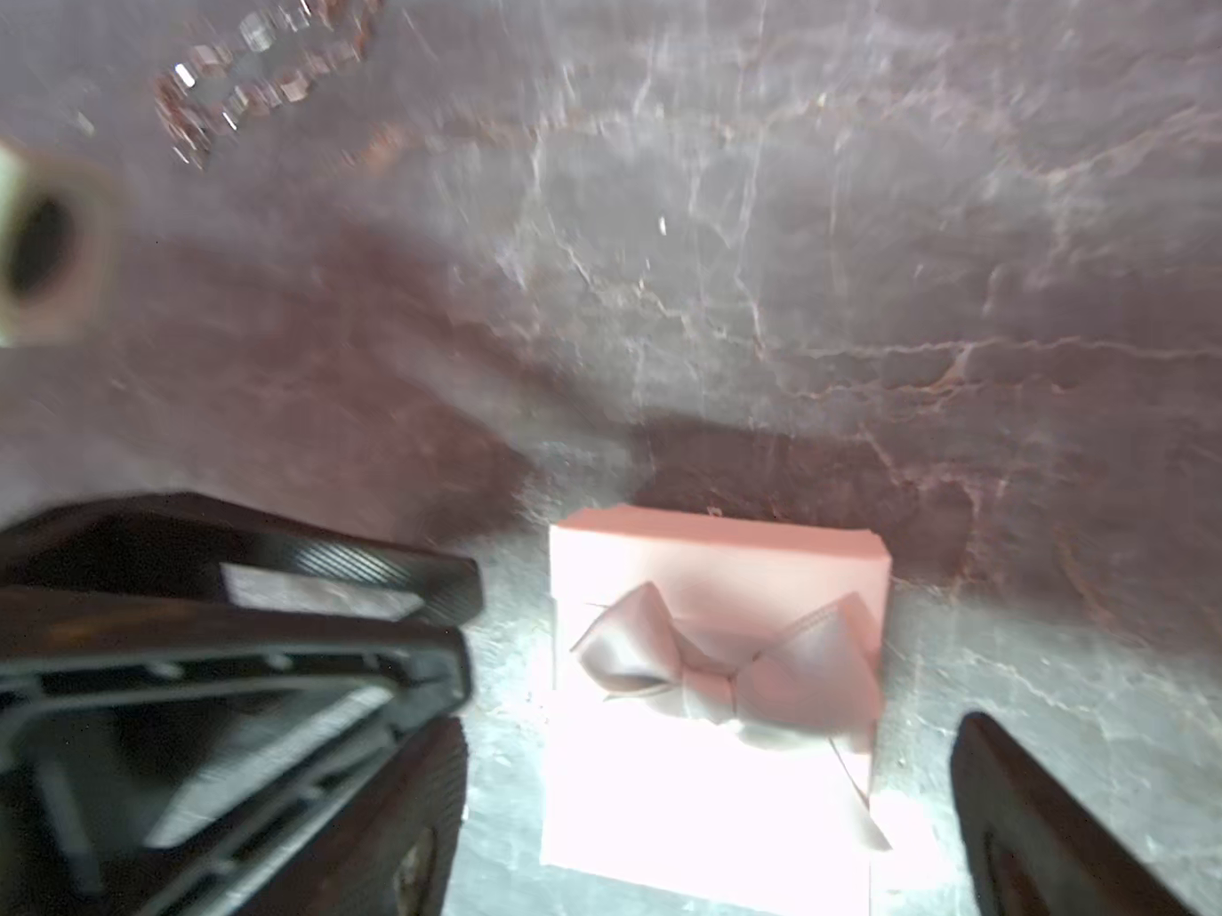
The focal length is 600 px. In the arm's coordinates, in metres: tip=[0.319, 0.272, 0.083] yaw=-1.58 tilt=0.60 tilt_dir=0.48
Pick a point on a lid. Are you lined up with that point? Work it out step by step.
Lid: at (716, 799)
Where the gripper would land if lowered vertically: (744, 692)
Offset right in the picture ~ -0.007 m
Offset up in the picture ~ -0.023 m
Picture right, in the arm's axes = (cos(yaw), sin(yaw)) = (cos(-1.58), sin(-1.58)) = (-0.009, -1.000)
Picture up, in the arm's axes = (-sin(yaw), cos(yaw)) = (1.000, -0.009)
Move = offset right * picture right + offset up * picture up = -0.007 * (-0.009, -1.000) + (-0.023) * (1.000, -0.009) = (-0.023, 0.007) m
Target = tip + move = (0.319, 0.272) + (-0.023, 0.007) = (0.296, 0.279) m
Length of the move = sqrt((-0.023)**2 + 0.007**2) = 0.024 m
Lined up (within 0.02 m)? 0.024 >= 0.02, so no
